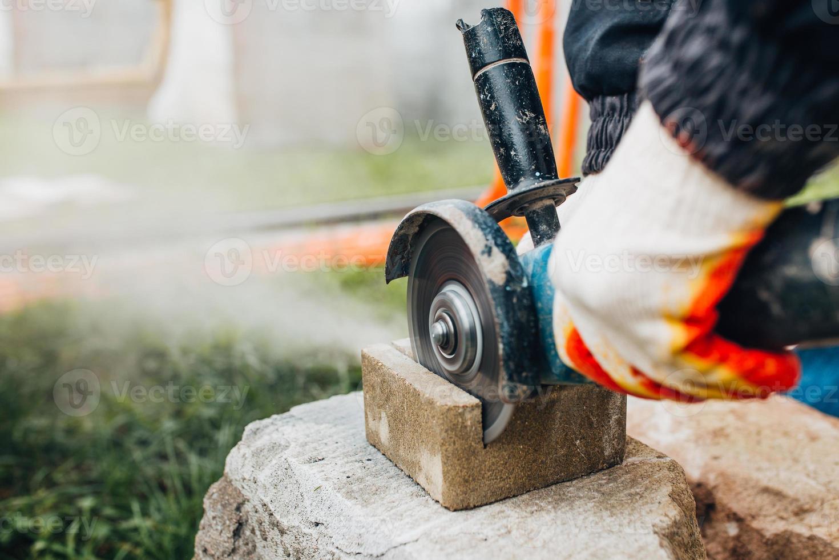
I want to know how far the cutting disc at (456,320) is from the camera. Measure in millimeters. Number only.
577
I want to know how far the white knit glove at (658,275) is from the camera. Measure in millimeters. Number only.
443
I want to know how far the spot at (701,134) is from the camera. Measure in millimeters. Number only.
432
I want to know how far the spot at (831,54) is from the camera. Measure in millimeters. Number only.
413
